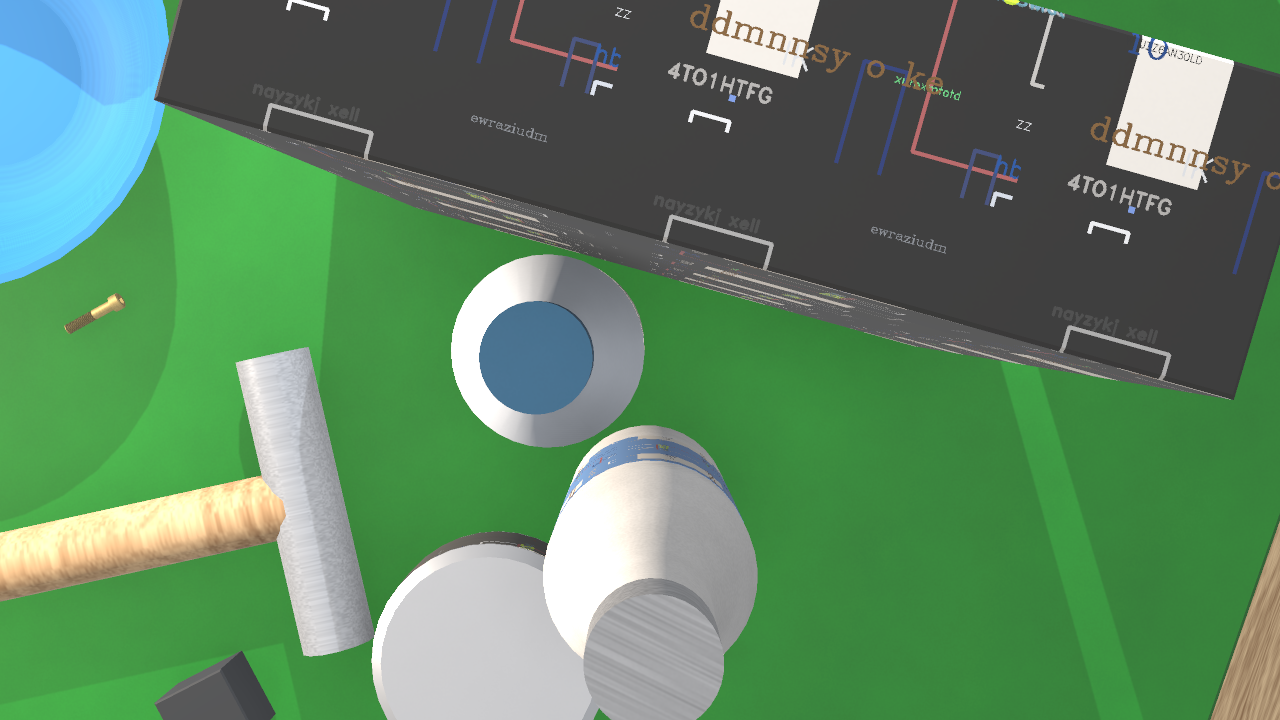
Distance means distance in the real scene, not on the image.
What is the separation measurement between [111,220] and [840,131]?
366mm

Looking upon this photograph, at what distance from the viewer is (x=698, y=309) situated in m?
0.522

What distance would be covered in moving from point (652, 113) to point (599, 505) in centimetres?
15.9

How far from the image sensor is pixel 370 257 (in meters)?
0.521

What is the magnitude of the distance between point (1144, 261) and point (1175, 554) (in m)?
0.322

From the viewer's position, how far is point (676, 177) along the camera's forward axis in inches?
9.42

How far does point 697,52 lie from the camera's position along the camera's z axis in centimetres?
23.8

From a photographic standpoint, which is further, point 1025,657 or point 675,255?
point 1025,657

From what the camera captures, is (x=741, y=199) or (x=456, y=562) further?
(x=456, y=562)

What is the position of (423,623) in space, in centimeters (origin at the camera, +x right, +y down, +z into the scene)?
(-7.7, 9.3, 49.2)

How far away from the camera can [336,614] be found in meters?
0.501

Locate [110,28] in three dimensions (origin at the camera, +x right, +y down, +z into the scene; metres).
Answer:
(-0.194, -0.122, 0.509)

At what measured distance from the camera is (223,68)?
0.783 feet

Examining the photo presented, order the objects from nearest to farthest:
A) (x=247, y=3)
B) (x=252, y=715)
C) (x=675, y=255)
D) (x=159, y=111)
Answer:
(x=247, y=3), (x=675, y=255), (x=159, y=111), (x=252, y=715)

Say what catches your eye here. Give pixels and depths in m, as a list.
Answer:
- bolt [97, 313]: 0.517 m
- bottle [548, 350]: 0.366 m

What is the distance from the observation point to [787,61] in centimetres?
23.9

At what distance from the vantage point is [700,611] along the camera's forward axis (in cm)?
29.5

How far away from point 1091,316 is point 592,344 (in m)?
0.164
